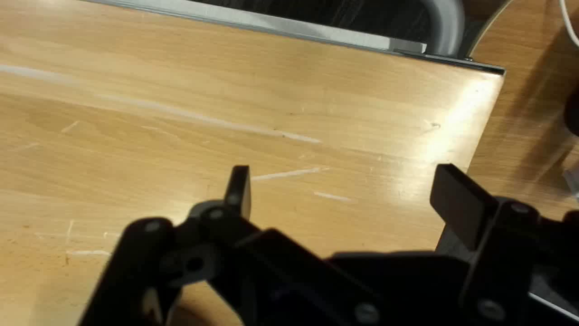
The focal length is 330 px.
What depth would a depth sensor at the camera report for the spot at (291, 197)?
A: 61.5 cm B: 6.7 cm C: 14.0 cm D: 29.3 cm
D
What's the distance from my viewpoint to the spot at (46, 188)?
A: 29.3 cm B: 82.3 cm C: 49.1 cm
A
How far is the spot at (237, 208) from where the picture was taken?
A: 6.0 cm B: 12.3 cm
B
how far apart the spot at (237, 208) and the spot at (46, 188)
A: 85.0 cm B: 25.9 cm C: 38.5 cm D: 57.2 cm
B
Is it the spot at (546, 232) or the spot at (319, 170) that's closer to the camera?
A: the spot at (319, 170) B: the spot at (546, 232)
B
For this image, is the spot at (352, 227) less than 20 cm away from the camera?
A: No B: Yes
A
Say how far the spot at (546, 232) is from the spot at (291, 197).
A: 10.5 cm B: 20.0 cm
B
